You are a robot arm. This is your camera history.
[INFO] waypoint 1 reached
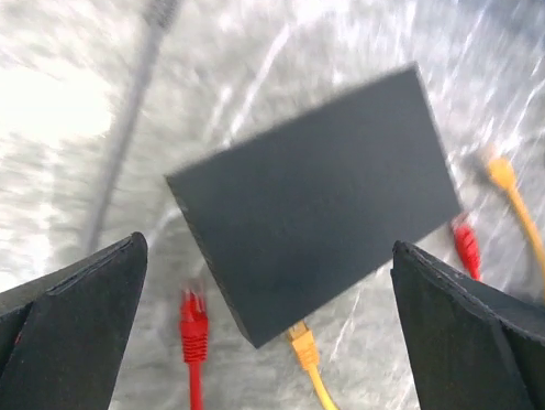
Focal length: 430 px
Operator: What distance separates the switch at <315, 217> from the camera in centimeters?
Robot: About 23.1 centimeters.
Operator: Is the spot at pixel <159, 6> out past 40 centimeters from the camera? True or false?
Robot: False.
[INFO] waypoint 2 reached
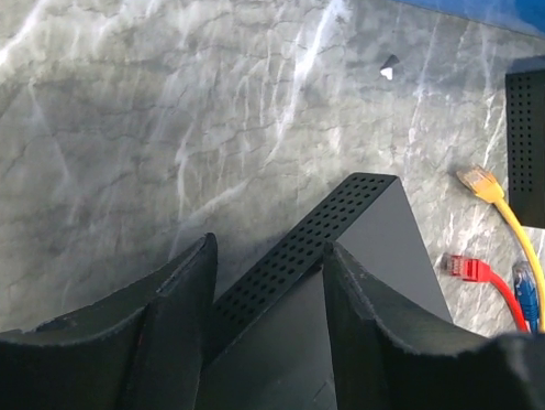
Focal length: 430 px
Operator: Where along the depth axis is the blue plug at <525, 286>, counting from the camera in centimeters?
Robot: About 29.8 centimeters.
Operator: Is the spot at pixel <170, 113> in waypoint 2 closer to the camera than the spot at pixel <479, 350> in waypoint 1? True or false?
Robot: False.
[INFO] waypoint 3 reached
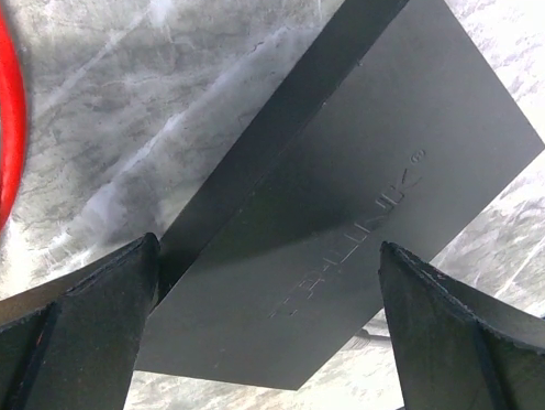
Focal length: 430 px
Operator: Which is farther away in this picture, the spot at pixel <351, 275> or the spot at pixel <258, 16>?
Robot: The spot at pixel <351, 275>.
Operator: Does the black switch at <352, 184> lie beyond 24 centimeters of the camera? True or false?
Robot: False.
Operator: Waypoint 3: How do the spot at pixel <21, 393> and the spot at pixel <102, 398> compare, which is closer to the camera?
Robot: The spot at pixel <21, 393>.
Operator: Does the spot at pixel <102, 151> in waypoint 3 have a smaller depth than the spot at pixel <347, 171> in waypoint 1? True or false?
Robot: True.
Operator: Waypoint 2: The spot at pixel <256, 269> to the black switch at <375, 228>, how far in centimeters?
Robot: About 5.0 centimeters.
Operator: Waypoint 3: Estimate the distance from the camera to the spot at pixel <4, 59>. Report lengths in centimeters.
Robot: About 10.4 centimeters.
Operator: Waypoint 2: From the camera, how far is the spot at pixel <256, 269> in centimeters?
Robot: About 16.3 centimeters.
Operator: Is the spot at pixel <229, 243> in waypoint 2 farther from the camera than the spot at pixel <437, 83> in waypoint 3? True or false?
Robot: True.
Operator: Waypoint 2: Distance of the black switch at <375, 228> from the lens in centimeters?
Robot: About 17.1 centimeters.
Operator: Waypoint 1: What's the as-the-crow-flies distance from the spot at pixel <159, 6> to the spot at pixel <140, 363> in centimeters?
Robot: About 18.3 centimeters.
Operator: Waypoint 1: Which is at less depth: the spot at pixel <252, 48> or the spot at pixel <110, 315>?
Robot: The spot at pixel <110, 315>.
